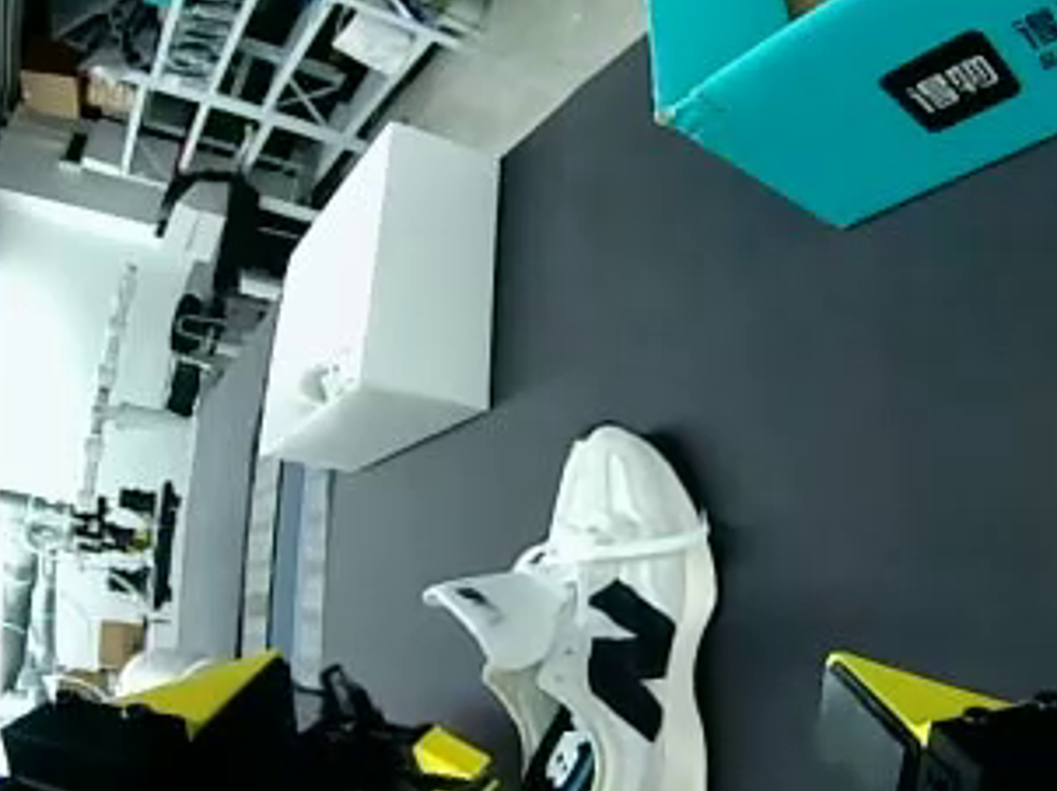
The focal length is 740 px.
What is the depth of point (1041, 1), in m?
0.227
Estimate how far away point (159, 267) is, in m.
3.951
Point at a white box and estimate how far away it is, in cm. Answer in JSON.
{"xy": [386, 288], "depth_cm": 68.5}
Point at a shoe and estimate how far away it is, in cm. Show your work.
Position in the image: (589, 631)
Opposite edges: (486, 684), (712, 609)
Size in the image = √((712 - 486)² + (684 - 609)²) = 238 px
Physical size ≈ 14.9 cm
Depth = focal length · physical size / size in the image = 740 · 14.9 / 238 = 46.3 cm
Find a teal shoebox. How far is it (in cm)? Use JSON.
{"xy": [953, 36], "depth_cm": 25.8}
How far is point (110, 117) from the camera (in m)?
4.028
